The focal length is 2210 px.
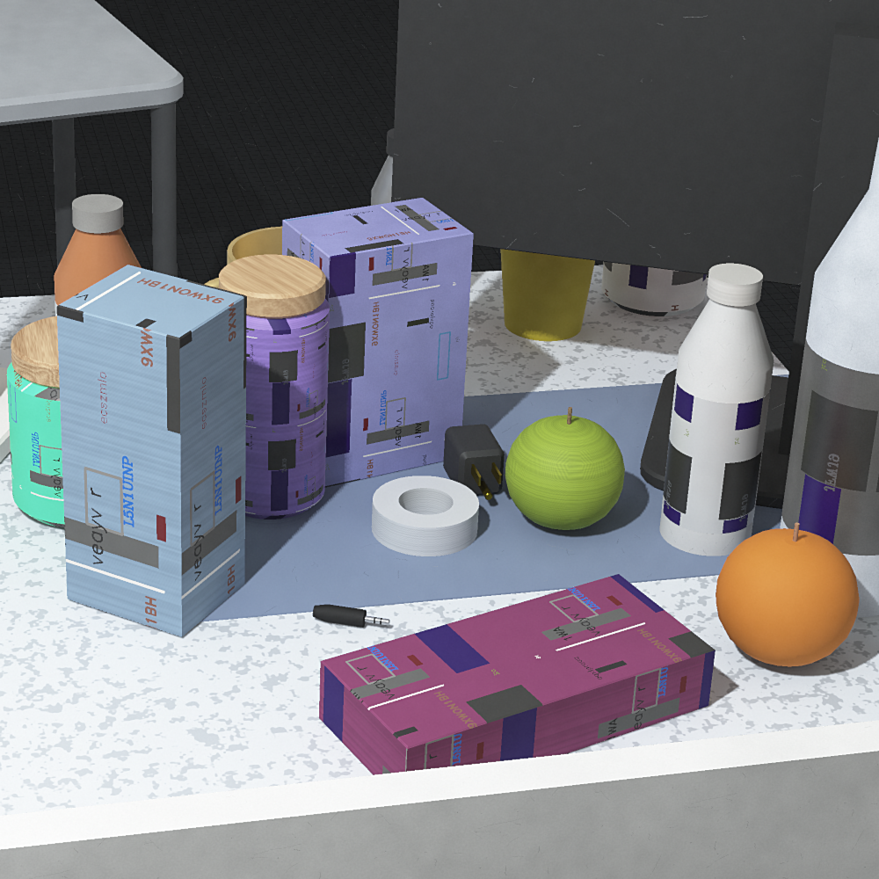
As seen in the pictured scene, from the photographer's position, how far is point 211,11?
429.3 cm

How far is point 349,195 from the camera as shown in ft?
11.360

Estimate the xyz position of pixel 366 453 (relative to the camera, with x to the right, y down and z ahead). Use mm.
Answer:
(-44, 8, 1337)

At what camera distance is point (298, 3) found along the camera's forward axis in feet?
14.346

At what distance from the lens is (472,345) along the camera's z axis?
1.527m

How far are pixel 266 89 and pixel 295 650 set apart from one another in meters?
2.828

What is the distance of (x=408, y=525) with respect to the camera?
126.0cm

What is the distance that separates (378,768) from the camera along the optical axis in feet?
3.519

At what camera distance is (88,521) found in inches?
46.32

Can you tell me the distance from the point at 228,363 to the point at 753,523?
0.355m

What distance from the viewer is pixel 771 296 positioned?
318.8 centimetres

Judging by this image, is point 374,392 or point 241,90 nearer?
point 374,392

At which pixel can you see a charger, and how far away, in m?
(474, 459), 1.318 m

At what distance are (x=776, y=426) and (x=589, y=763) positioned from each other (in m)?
0.582

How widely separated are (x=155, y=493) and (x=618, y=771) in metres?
0.370

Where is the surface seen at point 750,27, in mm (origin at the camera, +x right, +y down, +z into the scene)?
(181, -240, 1290)

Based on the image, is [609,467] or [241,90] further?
[241,90]

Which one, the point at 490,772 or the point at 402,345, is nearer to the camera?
the point at 490,772
